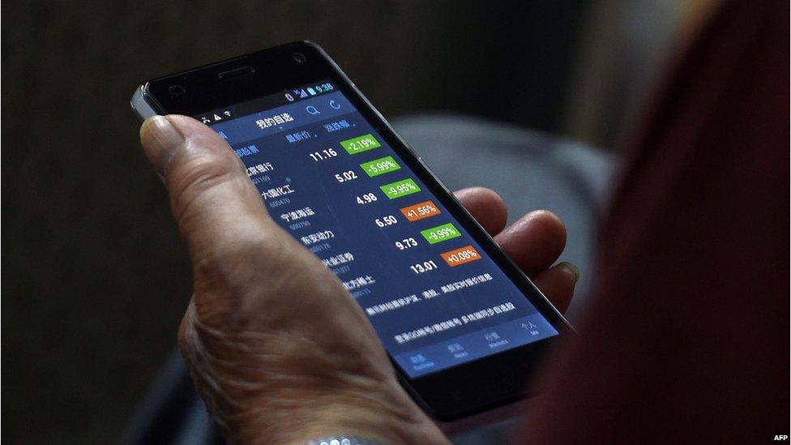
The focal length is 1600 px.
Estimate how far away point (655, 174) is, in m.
0.288
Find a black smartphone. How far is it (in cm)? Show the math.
Pixel: (375, 224)
Edges: (220, 62), (524, 386)
Span in the image = sqrt((524 - 220)**2 + (386 - 62)**2) = 444 px
Real span ~ 12.3 cm
Distance from the camera = focal length * real span / span in the image = 1600 * 12.3 / 444 = 44.3 cm
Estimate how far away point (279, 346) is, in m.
0.391
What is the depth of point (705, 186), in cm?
28.5
